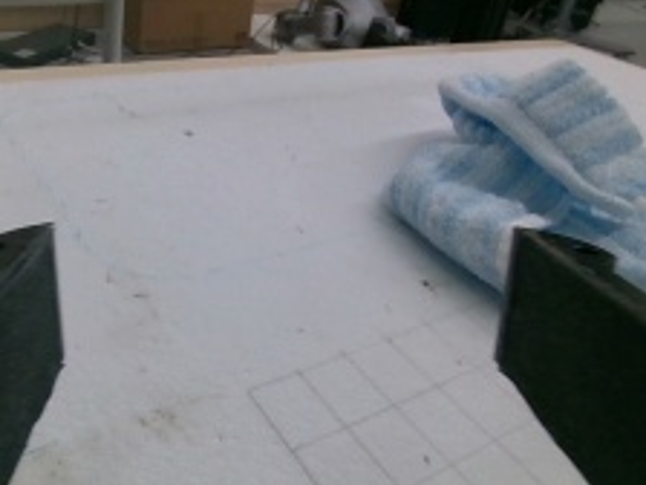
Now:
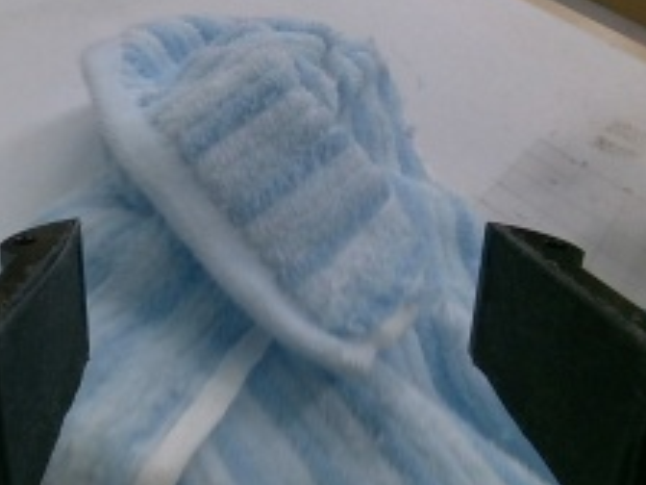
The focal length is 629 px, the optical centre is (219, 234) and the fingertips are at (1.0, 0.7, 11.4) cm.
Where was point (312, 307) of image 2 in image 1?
[596, 181]
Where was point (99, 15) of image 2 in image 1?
[416, 94]
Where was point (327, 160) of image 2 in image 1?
[604, 111]
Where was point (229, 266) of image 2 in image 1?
[547, 156]
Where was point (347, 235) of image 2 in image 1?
[616, 153]
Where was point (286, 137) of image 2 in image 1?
[580, 96]
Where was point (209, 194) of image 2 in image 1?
[535, 122]
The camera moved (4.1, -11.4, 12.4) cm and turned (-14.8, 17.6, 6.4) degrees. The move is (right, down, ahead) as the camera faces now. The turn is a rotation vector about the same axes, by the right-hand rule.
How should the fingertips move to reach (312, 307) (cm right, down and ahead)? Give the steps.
Match in image 1: (596, 181)
Lens distortion: small
With the camera's turn undone = (596, 181) rotated by (14.8, -17.6, -6.4) degrees = (366, -4)
Shift in y = -4 − 307 = -311 px
Pixels from centre = -4 − 234 = -238 px
Depth = (focal length × move down − pixels from centre × move ahead) / shift = (629 × (-11.4) − (-238) × 12.4) / (-311) = (-7170.6 − (-2951.2)) / (-311) = -4219.4 / (-311) = 13.6 cm
Right of the camera = (x − centre x) × depth / focal length = (312 − 219) × 13.6 / 629 = 2.0 cm
Down from the camera = (y − centre y) × depth / focal length = (307 − 234) × 13.6 / 629 = 1.6 cm
Offset = (right, down, depth) − fingertips = (2.0, 1.6, 13.6) − (1.0, 0.7, 11.4) = (1.0, 0.9, 2.2) cm
Between the fingers? no
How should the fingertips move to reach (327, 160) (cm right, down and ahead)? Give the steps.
Match in image 1: (604, 111)
Lens distortion: small
With the camera's turn undone = (604, 111) rotated by (14.8, -17.6, -6.4) degrees = (372, -75)
Shift in y = -75 − 160 = -235 px
Pixels from centre = -75 − 234 = -309 px
Depth = (focal length × move down − pixels from centre × move ahead) / shift = (629 × (-11.4) − (-309) × 12.4) / (-235) = (-7170.6 − (-3831.6)) / (-235) = -3339 / (-235) = 14.2 cm
Right of the camera = (x − centre x) × depth / focal length = (327 − 219) × 14.2 / 629 = 2.4 cm
Down from the camera = (y − centre y) × depth / focal length = (160 − 234) × 14.2 / 629 = -1.7 cm
Offset = (right, down, depth) − fingertips = (2.4, -1.7, 14.2) − (1.0, 0.7, 11.4) = (1.4, -2.4, 2.8) cm
Between the fingers? no
